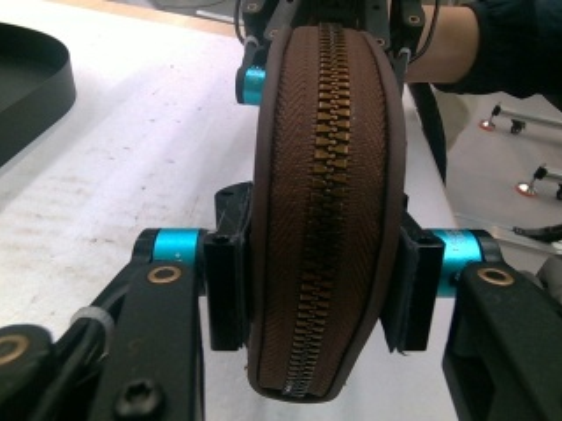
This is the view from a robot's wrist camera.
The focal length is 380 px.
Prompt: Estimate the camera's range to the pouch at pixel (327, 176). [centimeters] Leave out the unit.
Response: 7.1

